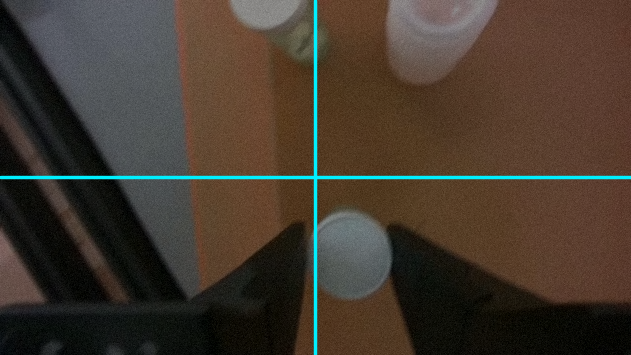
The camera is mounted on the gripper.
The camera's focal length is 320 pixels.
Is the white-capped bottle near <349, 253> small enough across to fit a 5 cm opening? Yes
